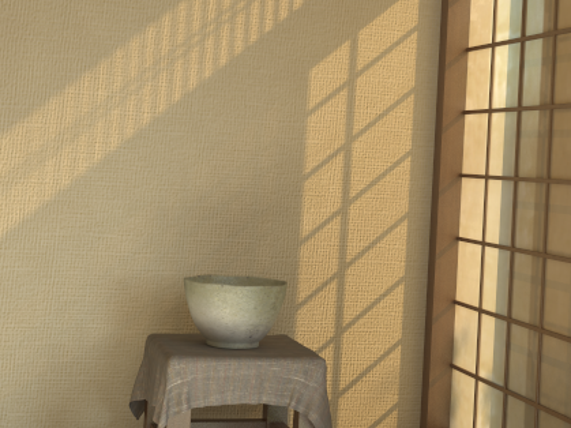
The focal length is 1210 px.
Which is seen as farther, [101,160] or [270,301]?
[101,160]

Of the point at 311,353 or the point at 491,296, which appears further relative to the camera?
the point at 491,296

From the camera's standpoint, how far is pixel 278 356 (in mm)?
4059

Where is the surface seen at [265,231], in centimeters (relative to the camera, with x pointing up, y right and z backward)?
(-6, -8, -467)

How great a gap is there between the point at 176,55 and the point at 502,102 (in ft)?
4.04

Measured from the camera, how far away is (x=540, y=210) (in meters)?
4.09

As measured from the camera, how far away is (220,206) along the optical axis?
4622 mm

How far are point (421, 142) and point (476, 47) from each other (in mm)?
441

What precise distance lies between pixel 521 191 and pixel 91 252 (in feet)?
5.20

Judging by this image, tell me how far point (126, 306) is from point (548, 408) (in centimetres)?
159

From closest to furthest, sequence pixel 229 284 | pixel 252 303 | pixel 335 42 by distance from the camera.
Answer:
1. pixel 252 303
2. pixel 229 284
3. pixel 335 42

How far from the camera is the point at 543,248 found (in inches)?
159

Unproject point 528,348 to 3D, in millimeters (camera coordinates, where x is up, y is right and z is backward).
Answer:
(-457, 830, -4151)

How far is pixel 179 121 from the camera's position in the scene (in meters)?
4.57

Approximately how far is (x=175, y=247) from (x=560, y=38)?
1629mm

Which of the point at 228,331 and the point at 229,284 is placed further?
the point at 229,284

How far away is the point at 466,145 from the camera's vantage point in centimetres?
473

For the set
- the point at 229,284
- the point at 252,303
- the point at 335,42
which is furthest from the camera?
the point at 335,42

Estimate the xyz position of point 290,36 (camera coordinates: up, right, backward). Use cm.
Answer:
(69, 2, -465)

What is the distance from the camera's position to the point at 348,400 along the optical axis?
15.7 ft

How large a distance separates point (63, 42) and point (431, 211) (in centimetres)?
158

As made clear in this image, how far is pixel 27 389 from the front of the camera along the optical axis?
449cm

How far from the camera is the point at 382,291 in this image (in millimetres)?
4799
